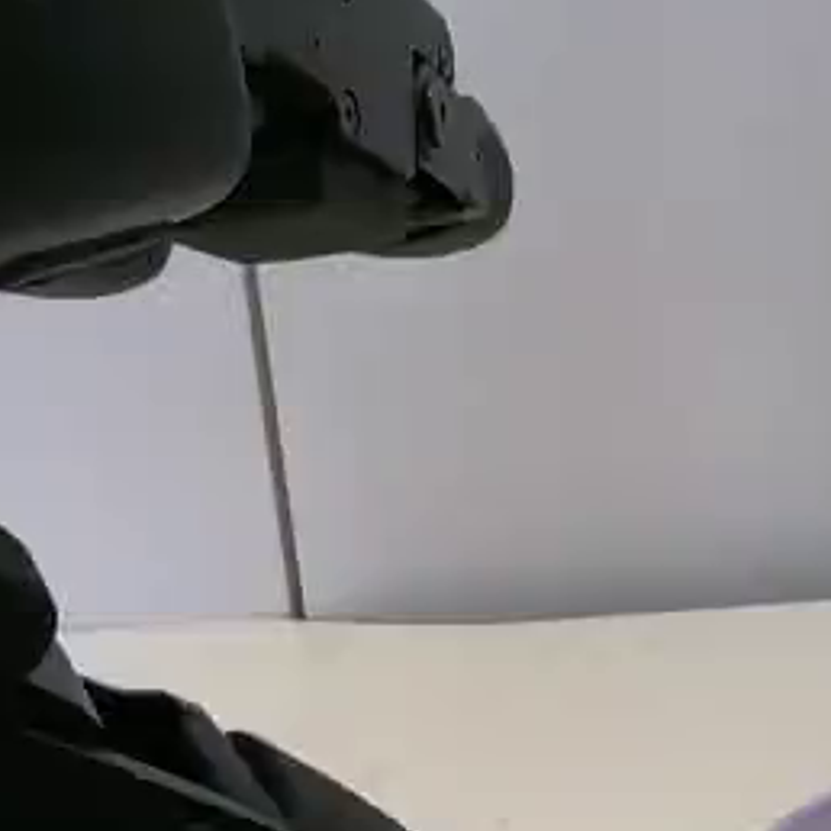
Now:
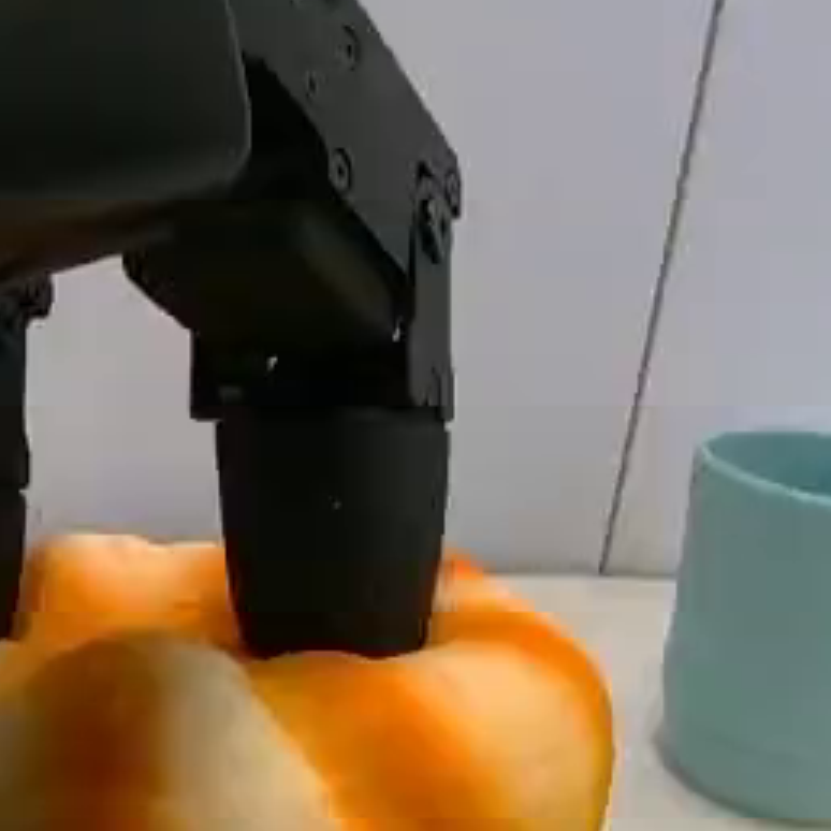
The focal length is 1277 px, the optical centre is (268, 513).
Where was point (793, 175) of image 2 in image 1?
out of view
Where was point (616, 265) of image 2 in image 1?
out of view
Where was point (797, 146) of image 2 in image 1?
out of view
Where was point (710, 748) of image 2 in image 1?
out of view
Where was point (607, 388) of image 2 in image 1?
out of view
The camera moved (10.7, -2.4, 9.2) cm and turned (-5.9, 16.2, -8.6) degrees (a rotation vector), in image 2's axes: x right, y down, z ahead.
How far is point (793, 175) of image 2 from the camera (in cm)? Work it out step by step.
In image 1: out of view, so can't triangulate
Depth by eye ≈ 46.1 cm
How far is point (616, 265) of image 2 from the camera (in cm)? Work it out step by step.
In image 1: out of view, so can't triangulate
Depth by eye ≈ 47.3 cm
